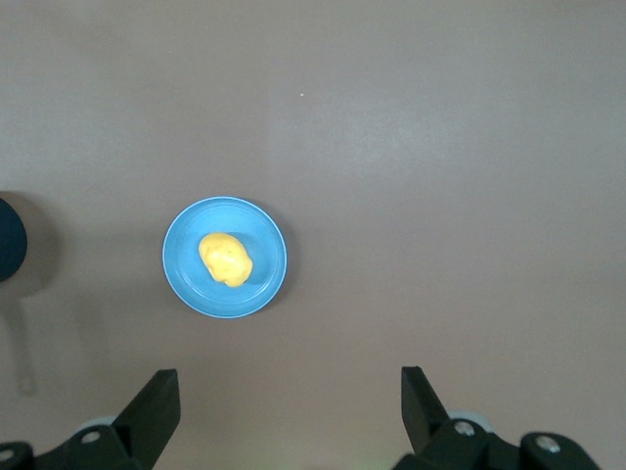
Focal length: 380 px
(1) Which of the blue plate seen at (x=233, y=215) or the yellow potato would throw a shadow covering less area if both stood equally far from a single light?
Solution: the yellow potato
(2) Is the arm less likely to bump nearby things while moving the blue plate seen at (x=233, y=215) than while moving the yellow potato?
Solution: no
